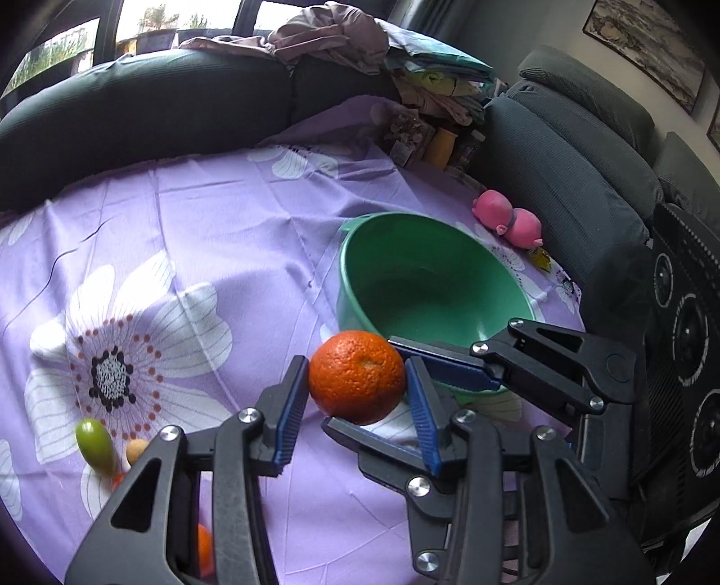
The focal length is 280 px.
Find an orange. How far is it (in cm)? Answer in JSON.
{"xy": [356, 374], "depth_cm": 10.2}
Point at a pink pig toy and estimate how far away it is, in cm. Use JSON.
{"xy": [518, 224], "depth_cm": 52.2}
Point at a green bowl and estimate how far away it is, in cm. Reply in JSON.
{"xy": [416, 279], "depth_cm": 32.5}
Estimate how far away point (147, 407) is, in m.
0.152
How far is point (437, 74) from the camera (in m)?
0.479
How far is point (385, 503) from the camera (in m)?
0.155
